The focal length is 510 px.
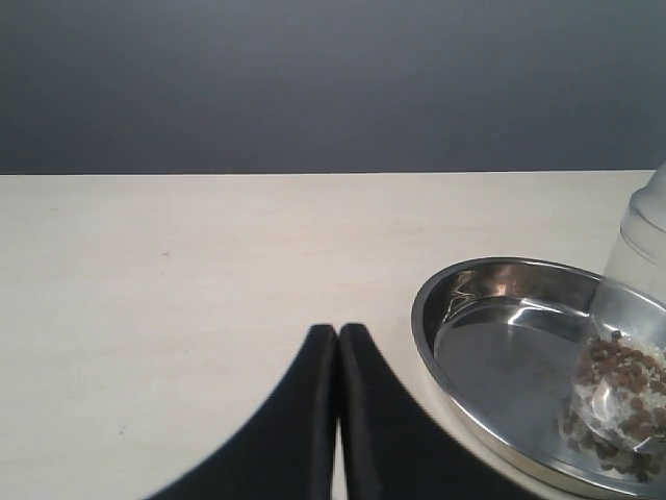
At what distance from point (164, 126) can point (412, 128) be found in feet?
1.561

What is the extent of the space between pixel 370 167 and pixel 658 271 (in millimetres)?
795

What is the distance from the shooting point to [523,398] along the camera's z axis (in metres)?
0.375

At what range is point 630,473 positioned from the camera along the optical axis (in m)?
0.313

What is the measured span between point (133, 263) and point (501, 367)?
335 mm

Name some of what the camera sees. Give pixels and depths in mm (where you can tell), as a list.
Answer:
- steel dish (489,343): 424 mm
- shaker bottle (625,376)

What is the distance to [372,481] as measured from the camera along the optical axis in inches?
2.42

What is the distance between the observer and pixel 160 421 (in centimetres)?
32.9

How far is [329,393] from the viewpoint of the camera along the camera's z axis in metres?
0.089

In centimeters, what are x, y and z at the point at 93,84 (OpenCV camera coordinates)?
(-40.6, -24.2, 88.2)

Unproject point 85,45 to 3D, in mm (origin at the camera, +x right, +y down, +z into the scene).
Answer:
(-402, -298, 849)

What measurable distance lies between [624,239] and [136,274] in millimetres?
385

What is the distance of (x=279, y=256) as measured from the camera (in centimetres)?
51.2

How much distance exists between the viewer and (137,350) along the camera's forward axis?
382mm

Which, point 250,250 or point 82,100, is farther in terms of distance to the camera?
point 82,100

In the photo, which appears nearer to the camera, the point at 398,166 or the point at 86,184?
the point at 86,184

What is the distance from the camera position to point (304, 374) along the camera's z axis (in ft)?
0.302

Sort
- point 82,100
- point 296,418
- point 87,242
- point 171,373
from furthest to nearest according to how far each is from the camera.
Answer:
point 82,100, point 87,242, point 171,373, point 296,418
